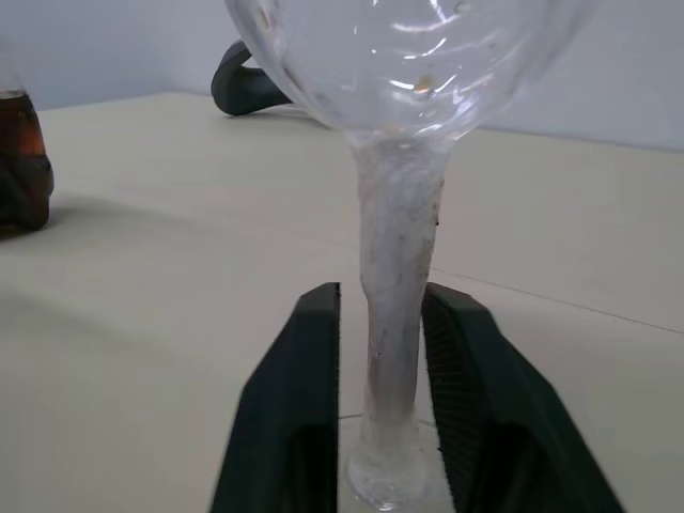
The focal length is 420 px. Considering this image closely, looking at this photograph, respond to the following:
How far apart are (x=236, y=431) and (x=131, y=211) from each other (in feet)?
0.911

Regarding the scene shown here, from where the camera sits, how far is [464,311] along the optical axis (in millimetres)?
78

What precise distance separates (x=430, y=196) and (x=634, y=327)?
0.599 ft

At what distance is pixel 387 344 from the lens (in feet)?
0.287

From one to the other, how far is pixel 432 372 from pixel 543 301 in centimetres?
15.9

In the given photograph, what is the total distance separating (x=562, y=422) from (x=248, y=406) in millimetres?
47

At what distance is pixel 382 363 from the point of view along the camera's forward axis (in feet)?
0.294

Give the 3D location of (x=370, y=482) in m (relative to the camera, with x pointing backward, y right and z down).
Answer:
(-0.104, 0.008, 0.056)

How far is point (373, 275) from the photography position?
0.083 m

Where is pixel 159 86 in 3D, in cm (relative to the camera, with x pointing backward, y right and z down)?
(-77.6, -33.3, -31.7)

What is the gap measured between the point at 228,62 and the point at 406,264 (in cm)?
52.5

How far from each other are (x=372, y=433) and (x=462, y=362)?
0.041 metres

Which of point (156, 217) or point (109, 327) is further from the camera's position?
point (156, 217)

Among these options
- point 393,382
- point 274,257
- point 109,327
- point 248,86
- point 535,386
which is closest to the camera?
point 535,386

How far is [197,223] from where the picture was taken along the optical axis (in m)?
0.283

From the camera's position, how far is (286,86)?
0.096m

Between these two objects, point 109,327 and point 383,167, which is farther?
point 109,327

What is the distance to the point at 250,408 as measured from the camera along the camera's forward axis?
0.205ft

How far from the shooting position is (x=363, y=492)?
0.341 feet

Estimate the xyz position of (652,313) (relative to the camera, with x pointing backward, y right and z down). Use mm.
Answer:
(-214, 159, 29)

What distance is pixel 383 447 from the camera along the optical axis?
0.100m

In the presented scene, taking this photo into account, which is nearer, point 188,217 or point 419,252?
point 419,252

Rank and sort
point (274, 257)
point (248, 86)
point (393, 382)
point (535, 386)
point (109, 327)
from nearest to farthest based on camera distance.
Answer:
1. point (535, 386)
2. point (393, 382)
3. point (109, 327)
4. point (274, 257)
5. point (248, 86)
